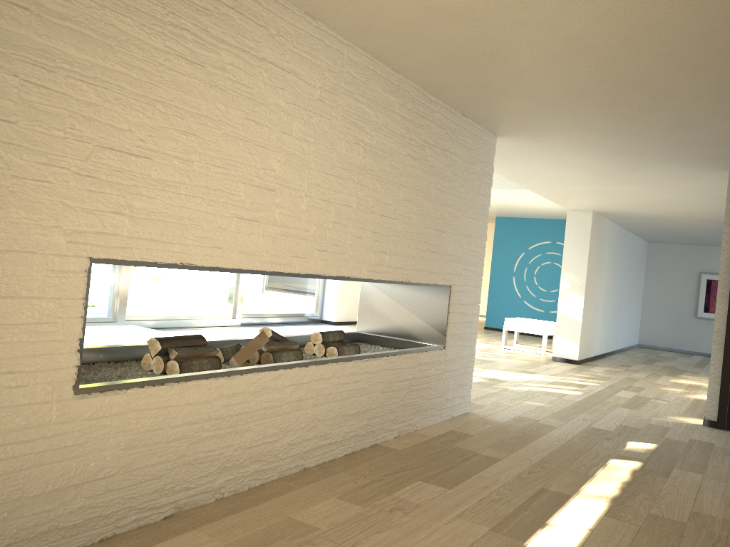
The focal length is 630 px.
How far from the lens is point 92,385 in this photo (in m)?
1.94

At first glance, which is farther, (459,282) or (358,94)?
(459,282)

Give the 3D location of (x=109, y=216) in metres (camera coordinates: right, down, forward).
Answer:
(-0.77, -0.15, 1.90)

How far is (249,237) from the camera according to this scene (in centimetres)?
242

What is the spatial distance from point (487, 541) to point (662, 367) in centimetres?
728

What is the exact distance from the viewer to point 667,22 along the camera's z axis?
234cm

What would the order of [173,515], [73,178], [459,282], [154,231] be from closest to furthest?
[73,178]
[154,231]
[173,515]
[459,282]

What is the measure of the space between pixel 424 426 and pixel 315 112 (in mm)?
2084

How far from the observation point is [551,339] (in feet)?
37.6

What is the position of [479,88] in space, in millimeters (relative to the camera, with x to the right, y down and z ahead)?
(612, -947, 3383)

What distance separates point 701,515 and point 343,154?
226cm

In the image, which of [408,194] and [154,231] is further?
[408,194]

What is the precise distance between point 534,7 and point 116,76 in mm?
1488

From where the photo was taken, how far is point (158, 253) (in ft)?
6.80

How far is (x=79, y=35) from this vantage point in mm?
1778

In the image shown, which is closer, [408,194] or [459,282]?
[408,194]

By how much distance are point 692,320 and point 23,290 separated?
11792mm

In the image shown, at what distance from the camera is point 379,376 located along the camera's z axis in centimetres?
336

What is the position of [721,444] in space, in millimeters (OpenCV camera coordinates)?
(2390, 1201, 4243)

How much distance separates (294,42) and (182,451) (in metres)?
1.63

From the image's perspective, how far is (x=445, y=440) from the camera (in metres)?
3.61

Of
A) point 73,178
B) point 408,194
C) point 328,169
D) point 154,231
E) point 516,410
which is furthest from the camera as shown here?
point 516,410

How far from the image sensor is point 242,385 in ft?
8.08
